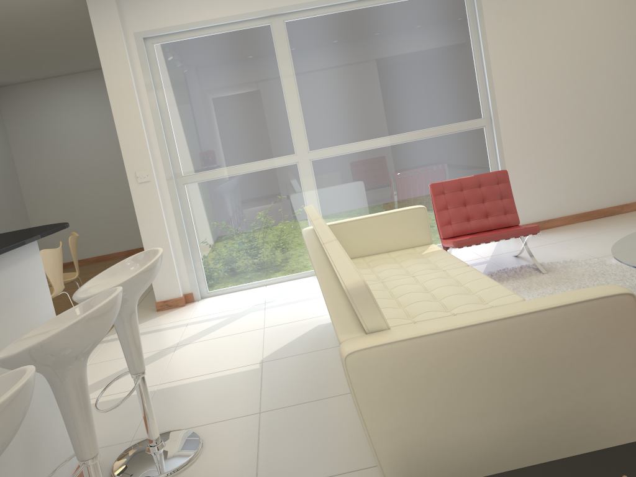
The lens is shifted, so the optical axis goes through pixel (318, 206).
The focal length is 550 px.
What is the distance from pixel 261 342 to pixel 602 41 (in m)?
4.58

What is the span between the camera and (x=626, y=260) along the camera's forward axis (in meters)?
3.09

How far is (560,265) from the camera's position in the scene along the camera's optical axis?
14.8 feet

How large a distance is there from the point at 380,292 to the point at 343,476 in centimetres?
115

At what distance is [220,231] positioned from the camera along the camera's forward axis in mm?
5617

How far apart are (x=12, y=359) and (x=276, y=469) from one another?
1275mm

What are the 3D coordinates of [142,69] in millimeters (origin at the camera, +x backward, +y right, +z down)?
(-5319, -1697, -1323)

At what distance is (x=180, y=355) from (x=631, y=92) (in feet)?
16.9

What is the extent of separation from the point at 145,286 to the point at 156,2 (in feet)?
12.0

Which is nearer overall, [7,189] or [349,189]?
[349,189]

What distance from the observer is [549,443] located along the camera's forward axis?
1795 millimetres

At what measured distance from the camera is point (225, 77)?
545cm

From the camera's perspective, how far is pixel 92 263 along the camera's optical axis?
9.48 metres

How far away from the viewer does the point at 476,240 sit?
434 centimetres

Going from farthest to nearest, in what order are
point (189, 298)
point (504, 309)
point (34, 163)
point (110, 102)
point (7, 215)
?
point (34, 163) → point (7, 215) → point (189, 298) → point (110, 102) → point (504, 309)

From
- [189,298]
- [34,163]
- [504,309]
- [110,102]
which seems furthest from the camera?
[34,163]

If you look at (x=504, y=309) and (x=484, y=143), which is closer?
(x=504, y=309)

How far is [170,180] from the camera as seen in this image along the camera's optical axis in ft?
17.9

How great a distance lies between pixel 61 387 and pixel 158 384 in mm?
1900

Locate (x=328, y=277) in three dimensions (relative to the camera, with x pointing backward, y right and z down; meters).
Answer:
(-2.62, 0.05, 0.34)

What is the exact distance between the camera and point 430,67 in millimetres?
5609

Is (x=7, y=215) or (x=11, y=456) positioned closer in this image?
(x=11, y=456)

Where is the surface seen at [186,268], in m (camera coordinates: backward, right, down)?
(-5.56, -1.34, 0.63)
